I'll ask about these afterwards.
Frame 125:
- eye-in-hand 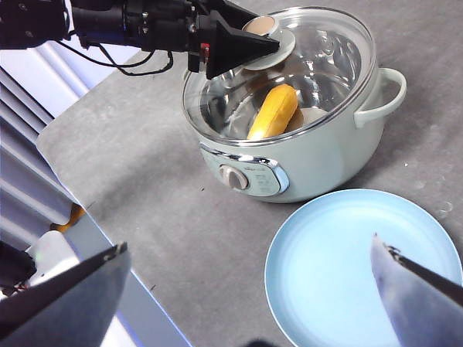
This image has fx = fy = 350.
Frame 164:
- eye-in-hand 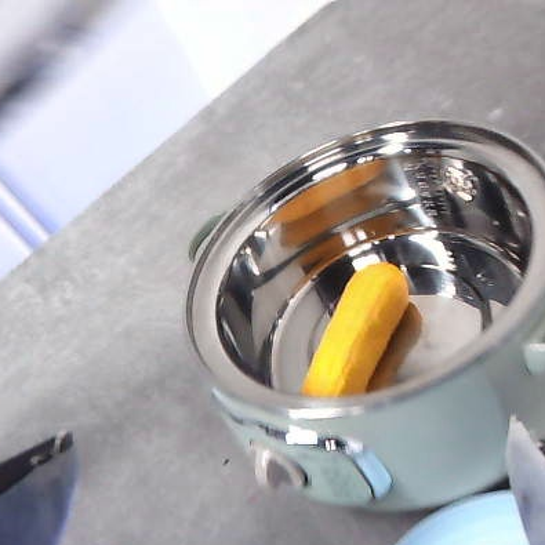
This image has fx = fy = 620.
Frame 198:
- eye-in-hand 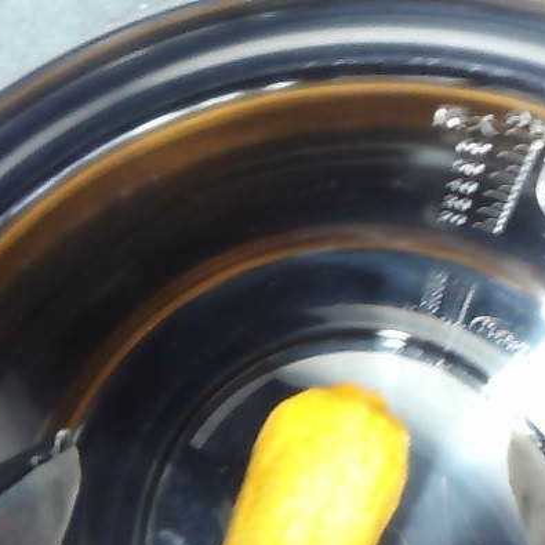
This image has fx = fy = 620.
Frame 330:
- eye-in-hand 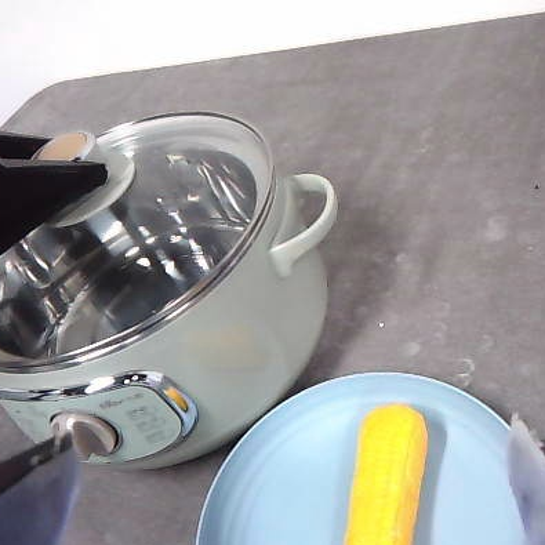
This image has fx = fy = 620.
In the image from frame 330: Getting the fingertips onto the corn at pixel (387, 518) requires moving 5 cm to the right, 14 cm down and 15 cm forward.
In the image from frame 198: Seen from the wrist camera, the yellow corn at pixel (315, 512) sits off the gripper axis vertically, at 2 cm down.
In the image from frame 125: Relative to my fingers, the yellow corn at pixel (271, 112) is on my right.
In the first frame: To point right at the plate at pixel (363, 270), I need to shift 12 cm to the right and 16 cm down.
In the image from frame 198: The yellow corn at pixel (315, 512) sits 15 cm from the camera.
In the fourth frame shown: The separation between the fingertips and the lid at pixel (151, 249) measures 41 cm.
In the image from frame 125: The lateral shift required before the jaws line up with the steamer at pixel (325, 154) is 8 cm to the right.
